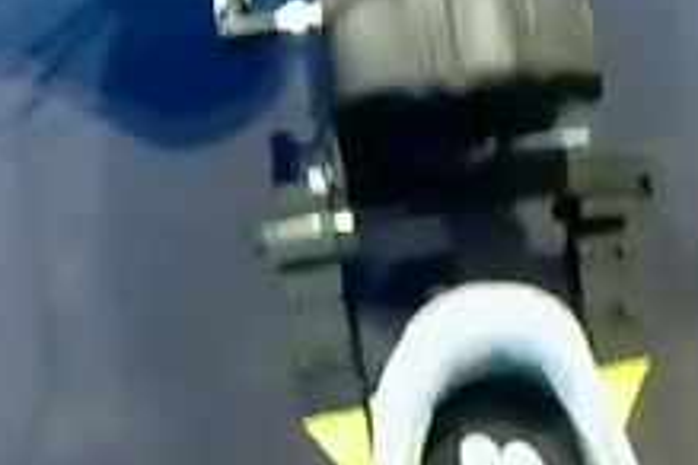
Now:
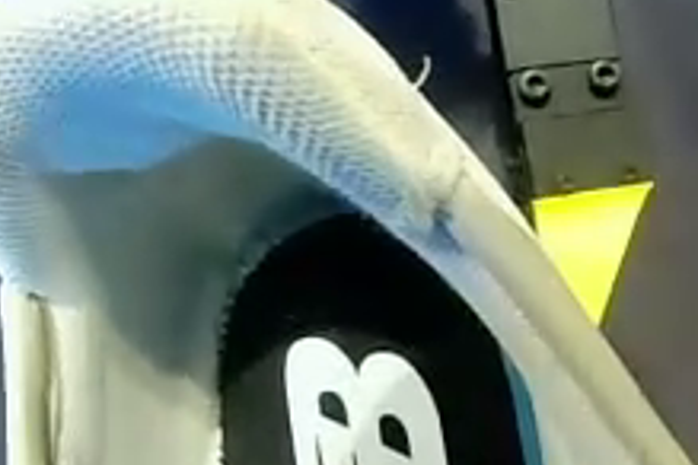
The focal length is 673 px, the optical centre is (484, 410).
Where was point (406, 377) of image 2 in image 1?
[529, 456]
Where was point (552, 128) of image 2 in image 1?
[608, 337]
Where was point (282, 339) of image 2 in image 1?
[456, 433]
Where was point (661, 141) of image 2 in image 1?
[640, 313]
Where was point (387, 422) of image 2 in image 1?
out of view
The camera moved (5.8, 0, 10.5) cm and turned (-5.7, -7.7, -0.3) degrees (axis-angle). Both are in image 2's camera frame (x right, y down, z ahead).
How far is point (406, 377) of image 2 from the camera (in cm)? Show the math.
Same point in image 1: (529, 456)
Lens distortion: small
Corrected for the turn = (529, 456) rotated by (5.7, 7.7, 0.3) degrees = (621, 390)
Parallax in x = 621 - 406 = 215 px
Pixels from centre = 621 - 484 = 137 px
Depth = (focal length × move right - pixels from centre × move ahead) / parallax = (673 × 5.8 - 137 × 10.5) / 215 = (3903.4 - 1438.5) / 215 = 2464.9 / 215 = 11.5 cm
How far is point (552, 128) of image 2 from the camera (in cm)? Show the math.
Same point in image 1: (608, 337)
Lens distortion: too large to triangulate
Estimated depth ≈ 10.1 cm
